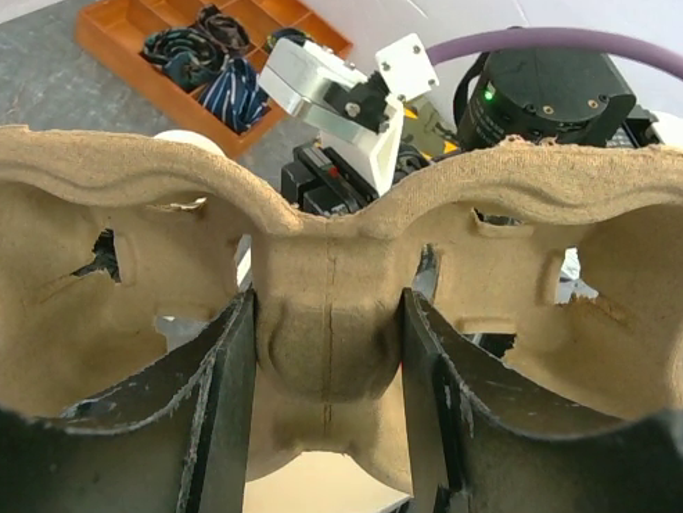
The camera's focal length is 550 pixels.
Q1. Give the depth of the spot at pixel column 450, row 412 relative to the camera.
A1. roughly 7 cm

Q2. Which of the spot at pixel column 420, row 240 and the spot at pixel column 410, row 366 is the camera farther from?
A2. the spot at pixel column 420, row 240

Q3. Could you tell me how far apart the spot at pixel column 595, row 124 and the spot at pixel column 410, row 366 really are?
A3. roughly 20 cm

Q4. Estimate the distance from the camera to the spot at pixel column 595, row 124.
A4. roughly 24 cm

